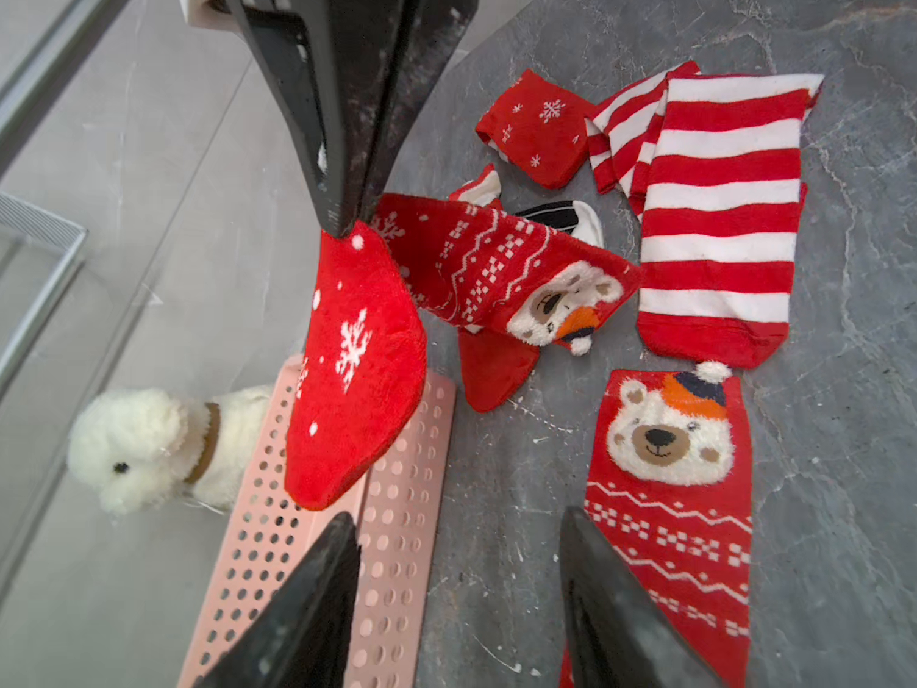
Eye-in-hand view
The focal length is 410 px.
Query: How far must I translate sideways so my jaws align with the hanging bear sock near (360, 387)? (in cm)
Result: 2.8 to the left
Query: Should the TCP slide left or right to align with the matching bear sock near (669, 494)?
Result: right
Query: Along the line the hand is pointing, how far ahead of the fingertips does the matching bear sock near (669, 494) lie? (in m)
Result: 0.084
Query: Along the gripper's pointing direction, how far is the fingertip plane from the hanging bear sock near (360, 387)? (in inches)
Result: 1.4
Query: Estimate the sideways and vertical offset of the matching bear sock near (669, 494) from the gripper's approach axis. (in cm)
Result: 11.0 to the right, 8.8 down
